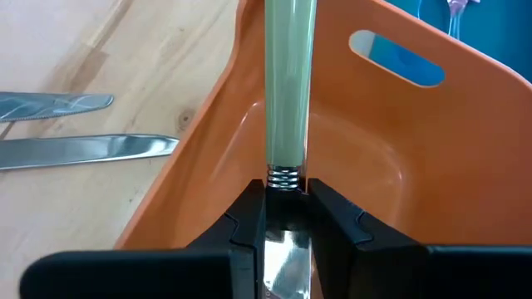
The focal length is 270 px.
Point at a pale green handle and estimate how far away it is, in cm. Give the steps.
Location: (290, 83)
Opposite edges: (264, 84), (310, 84)
Apparent span = 310 - 264 = 46 px
Actual span ~ 1.4 cm
Distance from the camera = focal length * actual span / apparent span = 270 * 1.4 / 46 = 8.2 cm
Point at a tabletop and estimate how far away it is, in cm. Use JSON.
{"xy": [99, 217], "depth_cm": 14.2}
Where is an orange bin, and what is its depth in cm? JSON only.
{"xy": [399, 158], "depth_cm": 17.3}
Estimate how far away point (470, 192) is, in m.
0.129
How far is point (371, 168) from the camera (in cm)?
17.2
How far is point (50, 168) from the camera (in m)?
0.145
